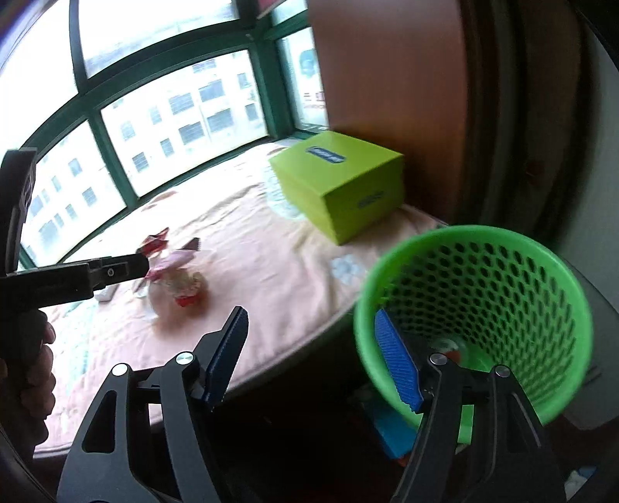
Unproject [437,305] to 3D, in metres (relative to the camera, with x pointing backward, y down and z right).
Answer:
(-0.328, 0.086, 0.196)

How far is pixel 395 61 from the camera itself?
232mm

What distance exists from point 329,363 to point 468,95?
373 mm

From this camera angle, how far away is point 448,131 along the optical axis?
0.237 metres

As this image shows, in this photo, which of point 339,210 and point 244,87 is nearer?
point 339,210

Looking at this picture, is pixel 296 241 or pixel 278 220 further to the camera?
pixel 278 220

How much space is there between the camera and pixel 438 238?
10.98 inches

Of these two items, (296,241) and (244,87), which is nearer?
(296,241)

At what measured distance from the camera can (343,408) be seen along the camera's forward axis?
1.207 feet

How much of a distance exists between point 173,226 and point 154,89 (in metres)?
0.514

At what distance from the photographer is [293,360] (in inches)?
9.02

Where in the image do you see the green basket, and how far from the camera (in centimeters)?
[484,309], 29.8 centimeters

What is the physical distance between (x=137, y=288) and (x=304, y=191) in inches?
11.37

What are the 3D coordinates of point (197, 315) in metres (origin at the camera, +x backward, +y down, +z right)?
(-0.283, 0.087, -0.151)

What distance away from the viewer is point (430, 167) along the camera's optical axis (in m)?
0.296

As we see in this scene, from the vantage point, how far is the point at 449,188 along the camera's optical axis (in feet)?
0.932

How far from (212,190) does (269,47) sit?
1.864ft

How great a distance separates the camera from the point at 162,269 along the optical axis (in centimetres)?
25.5
